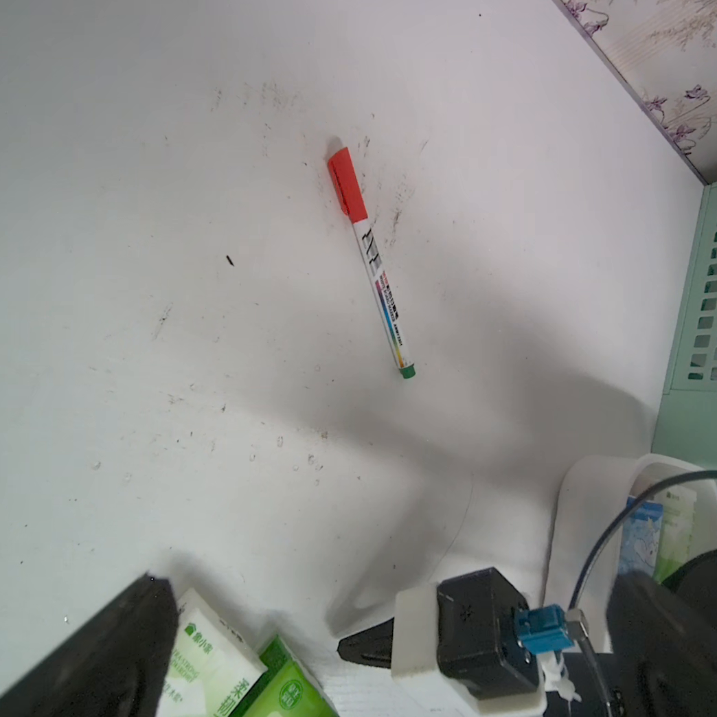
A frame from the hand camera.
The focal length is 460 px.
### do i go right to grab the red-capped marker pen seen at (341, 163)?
No.

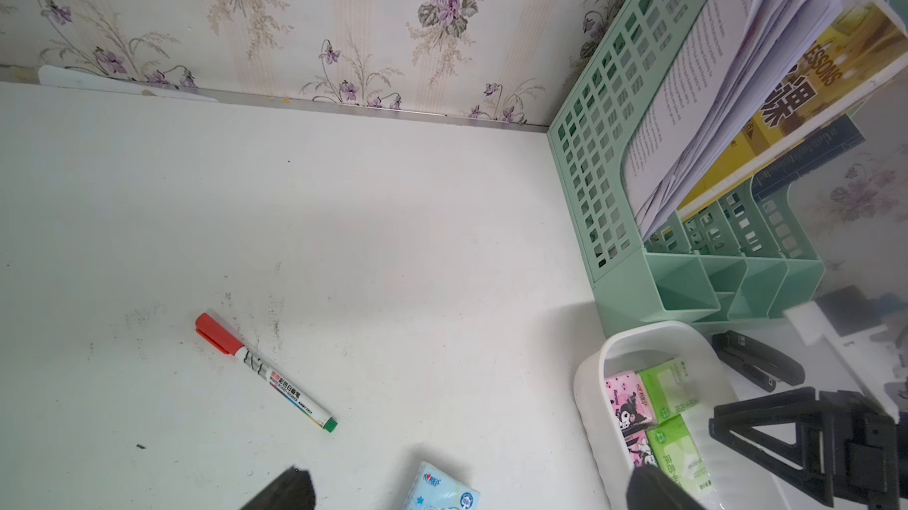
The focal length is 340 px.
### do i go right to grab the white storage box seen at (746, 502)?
Yes.

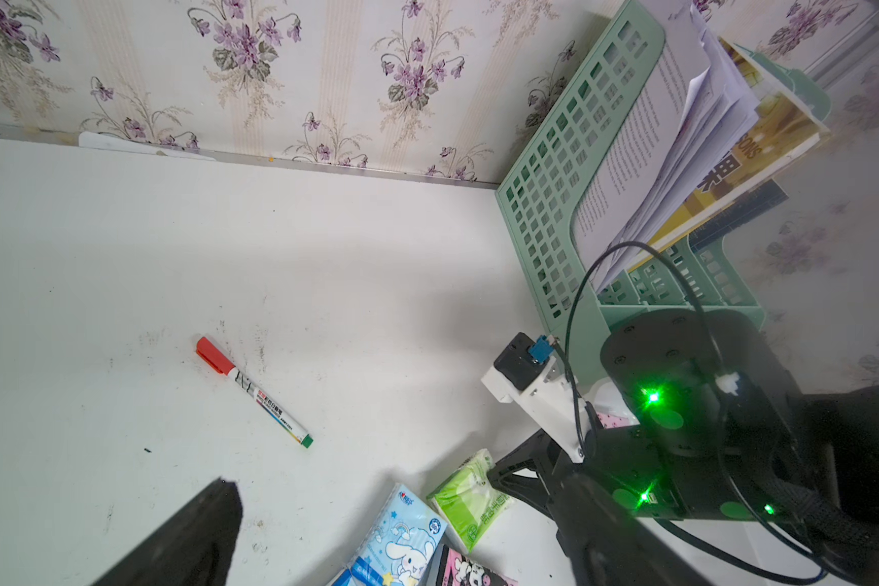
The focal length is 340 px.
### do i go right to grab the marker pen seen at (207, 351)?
No.

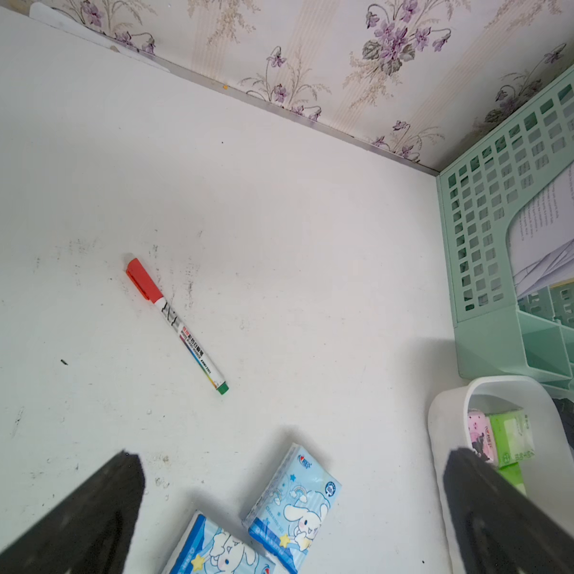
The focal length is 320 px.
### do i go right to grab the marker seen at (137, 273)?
No.

